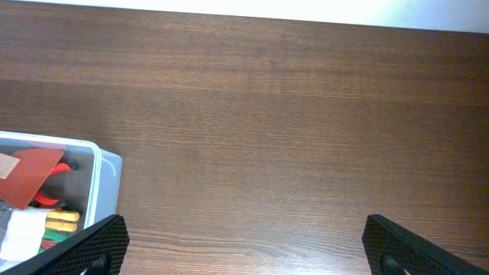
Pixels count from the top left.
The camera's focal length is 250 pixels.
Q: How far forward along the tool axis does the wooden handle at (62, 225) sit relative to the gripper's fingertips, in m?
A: Estimated 0.201 metres.
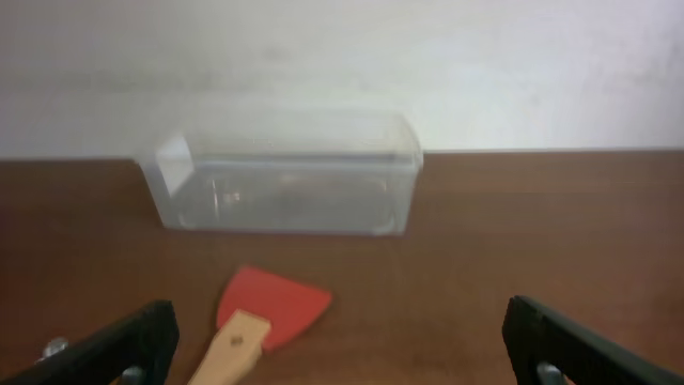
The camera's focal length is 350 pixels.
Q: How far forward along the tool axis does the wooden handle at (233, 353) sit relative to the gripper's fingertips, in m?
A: Estimated 0.108 metres.
